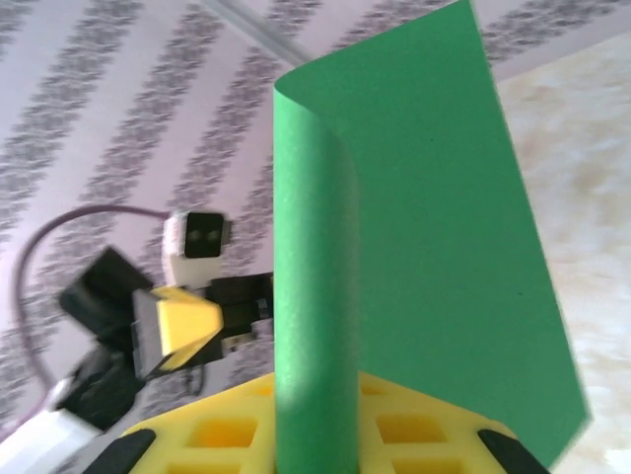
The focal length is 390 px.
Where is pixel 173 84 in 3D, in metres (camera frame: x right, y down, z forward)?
(-0.284, -0.311, 0.765)

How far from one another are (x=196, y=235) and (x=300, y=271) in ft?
0.900

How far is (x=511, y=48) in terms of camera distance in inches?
26.41

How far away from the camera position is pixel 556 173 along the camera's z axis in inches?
19.51

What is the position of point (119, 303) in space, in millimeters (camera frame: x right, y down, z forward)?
(-173, 55, 340)

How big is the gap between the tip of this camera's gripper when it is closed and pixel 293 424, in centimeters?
3.7

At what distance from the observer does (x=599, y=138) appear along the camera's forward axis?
0.466m

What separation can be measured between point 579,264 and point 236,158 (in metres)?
0.633

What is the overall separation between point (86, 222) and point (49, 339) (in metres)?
0.224

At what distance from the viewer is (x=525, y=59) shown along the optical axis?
2.180 ft

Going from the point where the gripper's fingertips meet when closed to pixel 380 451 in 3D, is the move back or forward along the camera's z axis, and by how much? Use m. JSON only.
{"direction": "back", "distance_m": 0.036}

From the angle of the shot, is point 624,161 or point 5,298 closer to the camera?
point 624,161

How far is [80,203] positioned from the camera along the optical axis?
0.717 meters

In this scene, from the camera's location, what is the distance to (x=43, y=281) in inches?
27.32

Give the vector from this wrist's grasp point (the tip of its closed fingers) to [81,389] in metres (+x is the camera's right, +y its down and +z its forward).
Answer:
(-0.219, 0.103, 0.264)

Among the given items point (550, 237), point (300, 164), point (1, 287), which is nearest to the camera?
point (300, 164)

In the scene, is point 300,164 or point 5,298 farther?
point 5,298

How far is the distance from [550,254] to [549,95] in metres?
0.281

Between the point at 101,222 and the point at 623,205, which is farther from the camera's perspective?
the point at 101,222

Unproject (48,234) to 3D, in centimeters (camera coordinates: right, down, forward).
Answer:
(-48.4, -1.2, 69.5)

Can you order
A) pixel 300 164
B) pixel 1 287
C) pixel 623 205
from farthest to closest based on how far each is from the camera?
pixel 1 287, pixel 623 205, pixel 300 164

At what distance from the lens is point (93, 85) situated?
71.8 centimetres

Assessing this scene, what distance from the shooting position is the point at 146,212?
2.455 feet

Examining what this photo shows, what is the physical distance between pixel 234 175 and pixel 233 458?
78.8cm

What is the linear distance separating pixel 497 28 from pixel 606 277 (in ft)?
1.633

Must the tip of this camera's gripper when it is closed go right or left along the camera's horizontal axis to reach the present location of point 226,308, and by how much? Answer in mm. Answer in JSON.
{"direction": "left", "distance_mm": 76}

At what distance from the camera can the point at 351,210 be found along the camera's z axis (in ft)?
0.205
